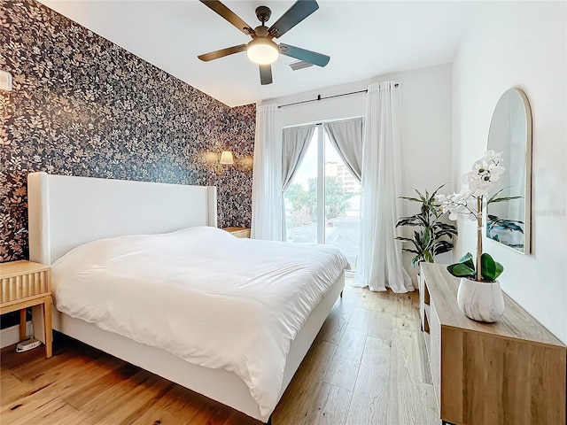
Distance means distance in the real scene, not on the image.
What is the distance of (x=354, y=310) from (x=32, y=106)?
11.5 ft

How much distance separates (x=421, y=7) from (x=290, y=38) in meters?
1.20

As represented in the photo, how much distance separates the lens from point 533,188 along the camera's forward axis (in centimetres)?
123

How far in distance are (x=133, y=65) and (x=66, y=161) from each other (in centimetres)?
136

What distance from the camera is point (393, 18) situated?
2.27 meters

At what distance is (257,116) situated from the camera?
162 inches

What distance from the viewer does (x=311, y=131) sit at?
3938 millimetres

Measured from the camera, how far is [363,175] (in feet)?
11.3

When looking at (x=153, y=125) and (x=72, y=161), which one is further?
(x=153, y=125)

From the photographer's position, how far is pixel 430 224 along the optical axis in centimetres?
310

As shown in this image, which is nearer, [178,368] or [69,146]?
[178,368]

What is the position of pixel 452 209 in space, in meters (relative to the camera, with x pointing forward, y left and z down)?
(1.32, -0.89, -0.02)

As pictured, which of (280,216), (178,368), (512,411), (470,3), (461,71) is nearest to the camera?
(512,411)

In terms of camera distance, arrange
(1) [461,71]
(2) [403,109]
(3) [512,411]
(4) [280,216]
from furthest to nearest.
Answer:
(4) [280,216], (2) [403,109], (1) [461,71], (3) [512,411]

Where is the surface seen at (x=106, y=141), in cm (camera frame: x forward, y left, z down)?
(259, 185, -74)

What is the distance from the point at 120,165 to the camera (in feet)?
8.96

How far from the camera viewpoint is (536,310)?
46.4 inches

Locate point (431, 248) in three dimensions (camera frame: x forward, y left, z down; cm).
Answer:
(288, -172, 42)

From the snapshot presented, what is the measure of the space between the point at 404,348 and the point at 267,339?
1.38 m

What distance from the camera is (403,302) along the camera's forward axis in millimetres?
2840

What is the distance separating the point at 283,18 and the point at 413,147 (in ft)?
7.56

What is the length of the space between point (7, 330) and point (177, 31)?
9.86 ft

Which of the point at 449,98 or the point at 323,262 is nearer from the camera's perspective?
the point at 323,262
